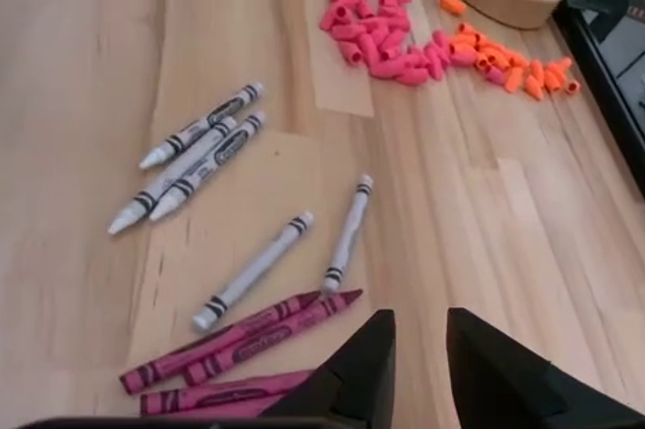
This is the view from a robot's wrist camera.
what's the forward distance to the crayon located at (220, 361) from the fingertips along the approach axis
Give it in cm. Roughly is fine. 6 centimeters
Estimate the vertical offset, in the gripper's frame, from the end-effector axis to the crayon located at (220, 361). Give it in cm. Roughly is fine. 5 centimeters down
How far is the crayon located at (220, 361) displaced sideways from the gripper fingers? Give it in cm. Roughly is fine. 8 centimeters to the left
